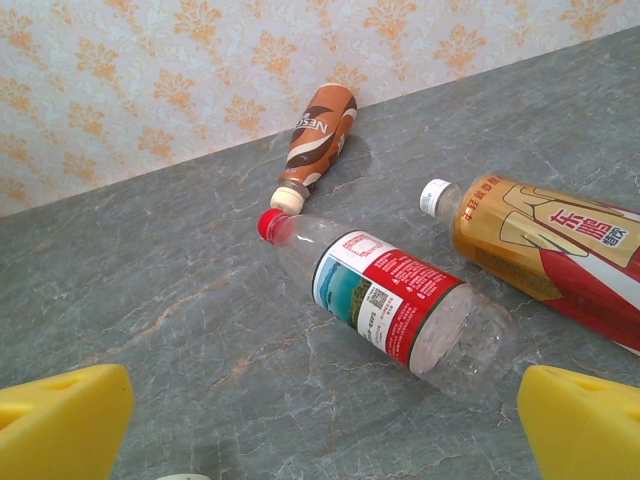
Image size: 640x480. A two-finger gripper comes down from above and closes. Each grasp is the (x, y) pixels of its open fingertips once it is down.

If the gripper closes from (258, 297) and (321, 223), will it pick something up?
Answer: No

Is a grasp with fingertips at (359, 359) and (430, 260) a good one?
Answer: Yes

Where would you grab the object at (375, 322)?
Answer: [[330, 336], [419, 256]]

